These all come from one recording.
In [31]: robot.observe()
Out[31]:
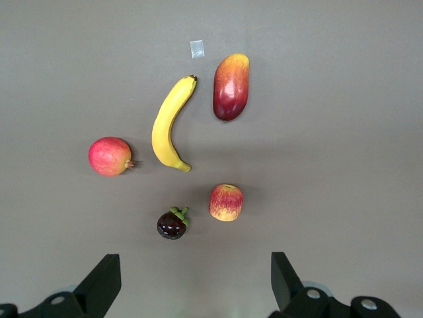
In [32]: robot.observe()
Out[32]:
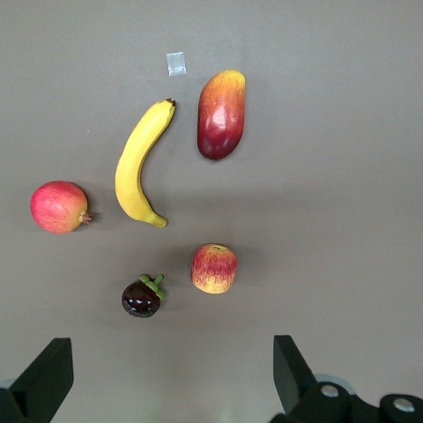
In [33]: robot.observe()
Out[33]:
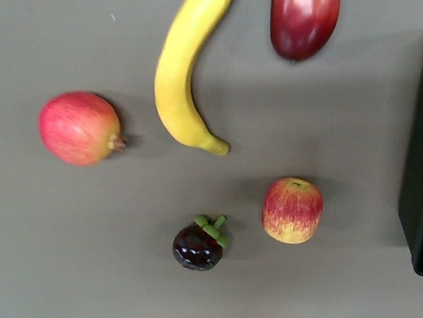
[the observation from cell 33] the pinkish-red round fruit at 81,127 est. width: 79 mm
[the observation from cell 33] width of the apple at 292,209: 66 mm
